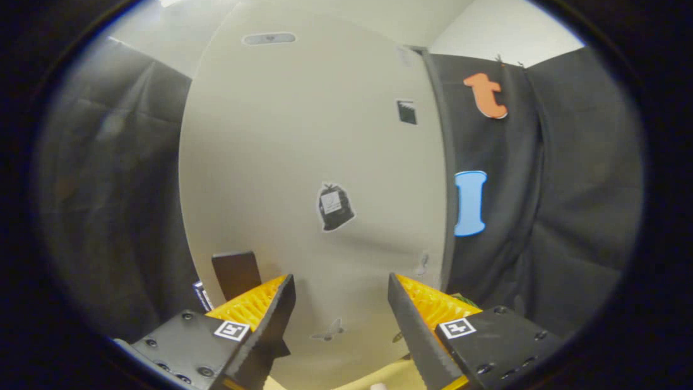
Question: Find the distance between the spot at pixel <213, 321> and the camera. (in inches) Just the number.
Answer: 2.4

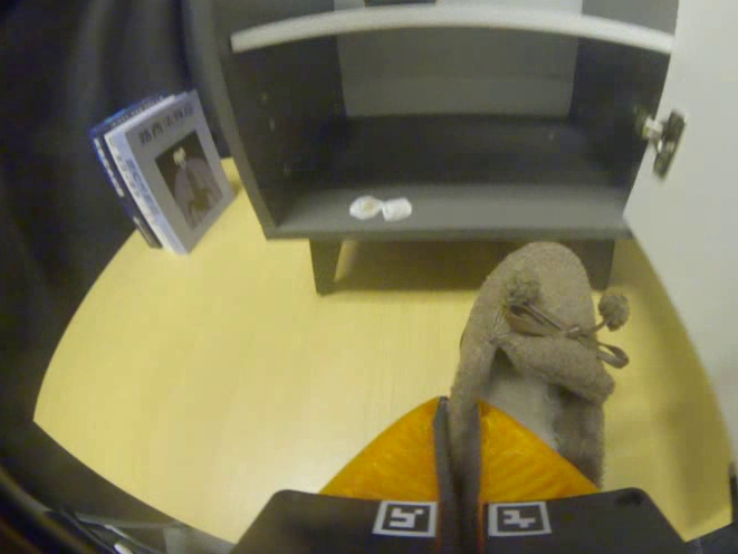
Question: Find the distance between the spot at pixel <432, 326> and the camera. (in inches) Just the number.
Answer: 14.9

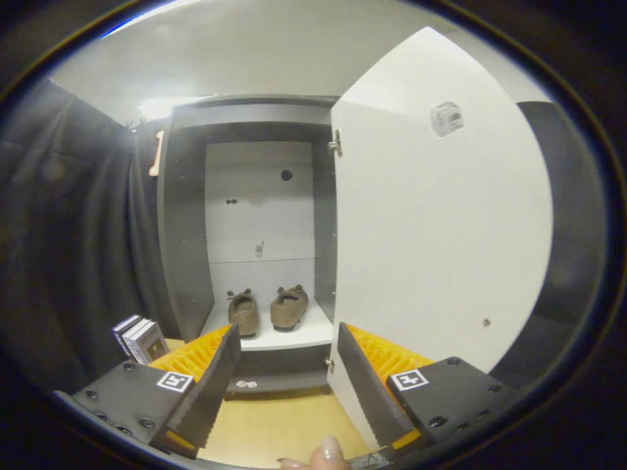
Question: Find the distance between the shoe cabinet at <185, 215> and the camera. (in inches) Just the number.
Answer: 16.8

